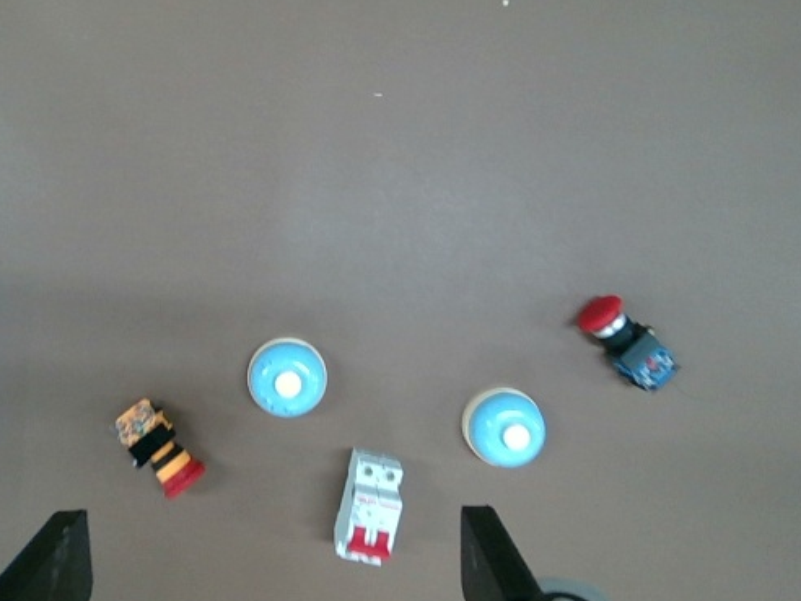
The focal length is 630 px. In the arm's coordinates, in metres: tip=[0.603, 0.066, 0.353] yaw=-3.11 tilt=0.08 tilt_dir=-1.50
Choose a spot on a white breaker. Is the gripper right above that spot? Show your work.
White breaker: at (372, 505)
Where the gripper would land: (300, 352)
Gap right in the image ≈ 0.053 m
Gap up in the image ≈ -0.110 m
Image right, in the arm's axes = (cos(yaw), sin(yaw)) = (cos(-3.11), sin(-3.11)) = (-1.000, -0.032)
Image up, in the arm's axes = (-sin(yaw), cos(yaw)) = (0.032, -1.000)
Move = gap right × image right + gap up × image up = 0.053 × (-1.000, -0.032) + (-0.110) × (0.032, -1.000) = (-0.057, 0.108) m
New position = tip + move = (0.603, 0.066) + (-0.057, 0.108) = (0.546, 0.174) m
Length of the move = √((-0.057)² + 0.108²) = 0.122 m
Lined up (within 0.02 m)? 0.122 ≥ 0.02, so no
